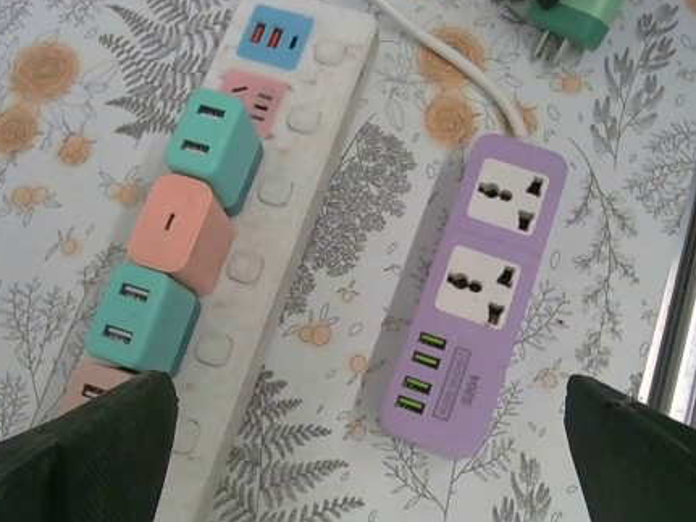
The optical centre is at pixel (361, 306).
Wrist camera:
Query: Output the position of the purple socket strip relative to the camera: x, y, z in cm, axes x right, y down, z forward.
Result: 3.6, 4.2, 28.7
